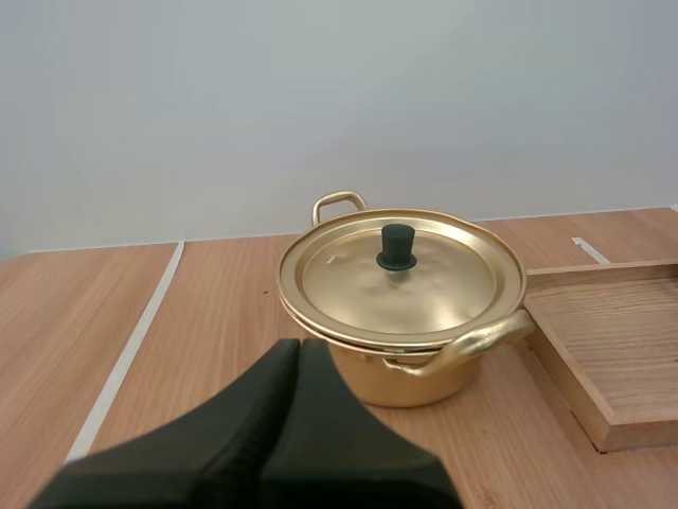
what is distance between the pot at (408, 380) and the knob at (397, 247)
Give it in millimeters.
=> It comes to 84 millimeters.
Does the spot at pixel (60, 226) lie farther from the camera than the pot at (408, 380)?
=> yes
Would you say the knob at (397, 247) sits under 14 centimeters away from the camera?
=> no
